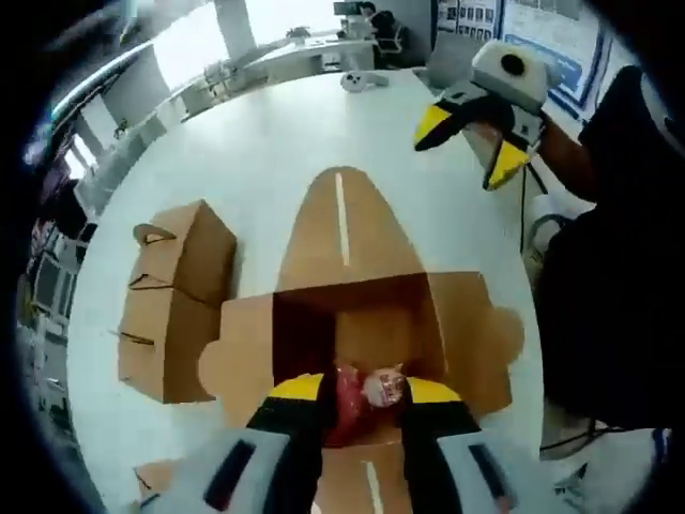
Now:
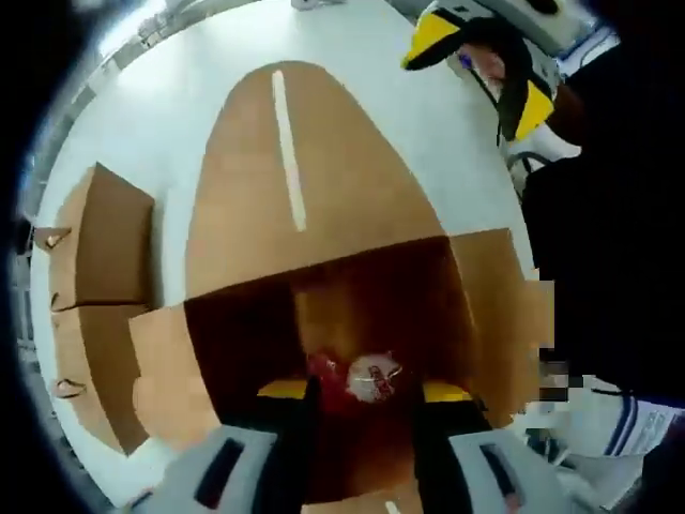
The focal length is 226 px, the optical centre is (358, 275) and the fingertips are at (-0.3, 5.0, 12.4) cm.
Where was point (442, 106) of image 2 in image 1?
[455, 177]
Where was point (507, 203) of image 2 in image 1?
[507, 254]
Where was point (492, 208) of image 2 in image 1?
[489, 257]
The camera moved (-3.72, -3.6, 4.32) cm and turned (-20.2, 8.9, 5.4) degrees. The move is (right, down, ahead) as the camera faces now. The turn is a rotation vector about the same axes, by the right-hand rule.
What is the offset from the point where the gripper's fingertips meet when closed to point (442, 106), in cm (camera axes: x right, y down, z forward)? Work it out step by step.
Match in image 1: (455, 177)
Lens distortion: too large to triangulate
Estimated depth: about 17.7 cm
Right of the camera: about 8.9 cm
Down from the camera: about -17.9 cm
Offset = (right, down, depth) - fingertips = (8.9, -17.9, 17.7) - (-0.3, 5.0, 12.4) = (9.2, -22.9, 5.3) cm
Would the fingertips close on that exact spot? no
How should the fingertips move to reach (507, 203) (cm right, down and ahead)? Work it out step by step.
Match in image 1: (507, 254)
Lens distortion: too large to triangulate
Estimated depth: about 17.4 cm
Right of the camera: about 14.3 cm
Down from the camera: about -6.9 cm
Offset = (right, down, depth) - fingertips = (14.3, -6.9, 17.4) - (-0.3, 5.0, 12.4) = (14.6, -11.9, 5.0) cm
Would the fingertips close on that exact spot? no
